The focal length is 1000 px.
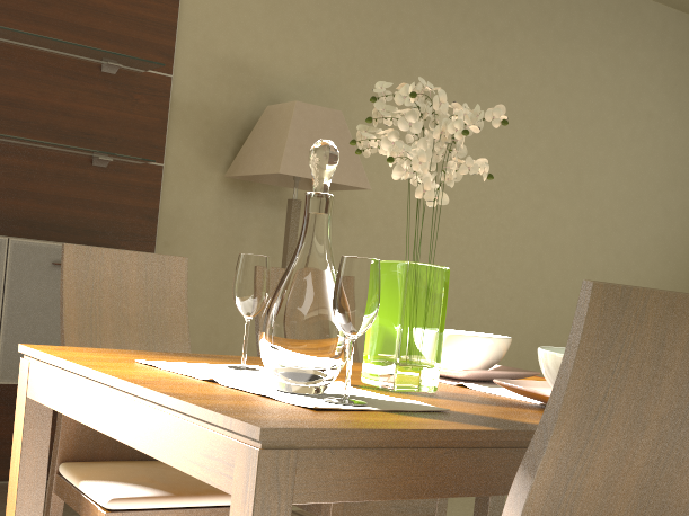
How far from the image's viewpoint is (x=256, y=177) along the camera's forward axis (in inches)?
189

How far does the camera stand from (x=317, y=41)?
5.06 m

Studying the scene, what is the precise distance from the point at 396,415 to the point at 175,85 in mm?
3367

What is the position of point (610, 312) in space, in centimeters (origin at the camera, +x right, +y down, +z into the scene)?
(32, 7, 121)

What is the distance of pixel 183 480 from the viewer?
2329 mm

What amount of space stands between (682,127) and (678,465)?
5772mm

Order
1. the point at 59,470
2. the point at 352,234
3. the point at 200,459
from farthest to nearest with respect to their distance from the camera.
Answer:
the point at 352,234 > the point at 59,470 > the point at 200,459

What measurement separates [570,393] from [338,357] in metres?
0.51

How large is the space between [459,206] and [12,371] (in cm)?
274

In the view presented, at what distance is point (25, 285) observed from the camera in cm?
387

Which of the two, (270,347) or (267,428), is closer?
(267,428)

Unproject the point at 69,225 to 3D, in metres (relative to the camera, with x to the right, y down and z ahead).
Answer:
(-1.19, -0.14, 4.31)

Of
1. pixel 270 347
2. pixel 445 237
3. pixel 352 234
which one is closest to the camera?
pixel 270 347

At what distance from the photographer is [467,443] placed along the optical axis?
147 centimetres

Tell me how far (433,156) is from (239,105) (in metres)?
2.97

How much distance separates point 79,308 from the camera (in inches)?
99.9

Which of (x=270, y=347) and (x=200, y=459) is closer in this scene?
(x=200, y=459)

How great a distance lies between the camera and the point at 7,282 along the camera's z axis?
3823 mm

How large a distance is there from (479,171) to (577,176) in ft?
14.3

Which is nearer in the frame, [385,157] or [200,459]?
[200,459]

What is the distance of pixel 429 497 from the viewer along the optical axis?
143 centimetres

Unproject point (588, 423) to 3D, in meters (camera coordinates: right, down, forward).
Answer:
(0.30, 0.21, 1.24)

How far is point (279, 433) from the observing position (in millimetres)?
1270
